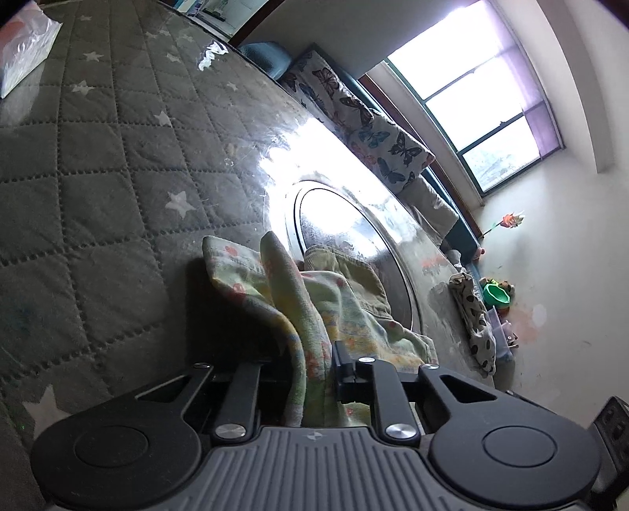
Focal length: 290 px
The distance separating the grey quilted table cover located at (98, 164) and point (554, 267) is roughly 3.00 meters.
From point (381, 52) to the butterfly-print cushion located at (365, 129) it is 0.64 meters.
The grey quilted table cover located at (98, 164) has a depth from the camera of 0.15 meters.
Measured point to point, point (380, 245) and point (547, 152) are 3.66 meters apart.
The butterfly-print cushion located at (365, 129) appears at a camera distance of 1.73 meters.
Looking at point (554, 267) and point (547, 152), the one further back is point (547, 152).
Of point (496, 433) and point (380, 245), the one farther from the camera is point (380, 245).
